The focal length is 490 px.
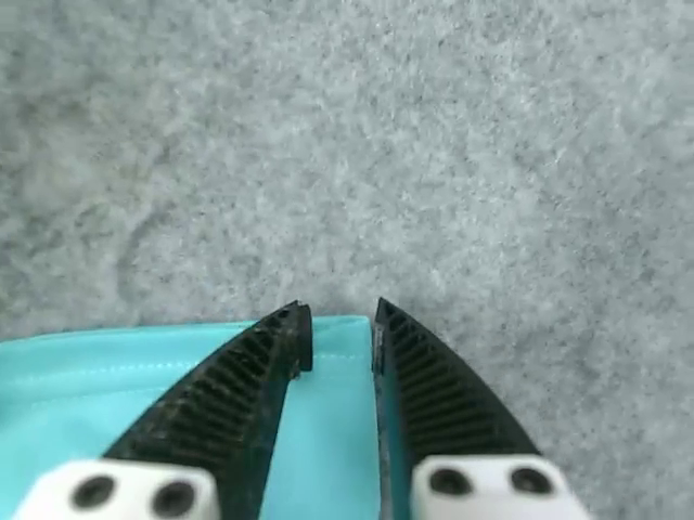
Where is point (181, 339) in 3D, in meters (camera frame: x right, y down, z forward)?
(-0.042, 0.023, 0.129)

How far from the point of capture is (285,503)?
0.436 ft

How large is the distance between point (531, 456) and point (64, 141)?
0.126 m

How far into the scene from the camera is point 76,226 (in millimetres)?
128

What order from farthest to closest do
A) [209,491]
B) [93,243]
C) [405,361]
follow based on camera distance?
1. [93,243]
2. [405,361]
3. [209,491]

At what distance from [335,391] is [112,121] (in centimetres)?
9.1

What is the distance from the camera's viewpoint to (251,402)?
0.310ft

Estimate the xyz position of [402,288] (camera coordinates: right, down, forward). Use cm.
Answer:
(1.7, 1.0, 13.8)

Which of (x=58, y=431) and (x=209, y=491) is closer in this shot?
(x=209, y=491)

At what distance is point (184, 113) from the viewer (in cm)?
12.7

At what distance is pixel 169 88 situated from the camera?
12.6cm

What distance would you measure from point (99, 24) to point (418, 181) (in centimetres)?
9.0

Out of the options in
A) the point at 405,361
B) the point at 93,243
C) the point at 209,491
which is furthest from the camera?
the point at 93,243

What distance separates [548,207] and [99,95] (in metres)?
0.123

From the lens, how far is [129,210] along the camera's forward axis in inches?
5.05

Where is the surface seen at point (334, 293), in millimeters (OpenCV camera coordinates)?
(-2, 11, 136)

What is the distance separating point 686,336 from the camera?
0.150m

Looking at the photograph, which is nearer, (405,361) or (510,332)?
(405,361)

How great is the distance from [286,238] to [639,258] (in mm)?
103

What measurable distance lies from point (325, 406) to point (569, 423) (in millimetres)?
76

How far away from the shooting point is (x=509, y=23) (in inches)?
5.21

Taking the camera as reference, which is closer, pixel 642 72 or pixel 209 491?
pixel 209 491

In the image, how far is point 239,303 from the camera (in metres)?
0.134
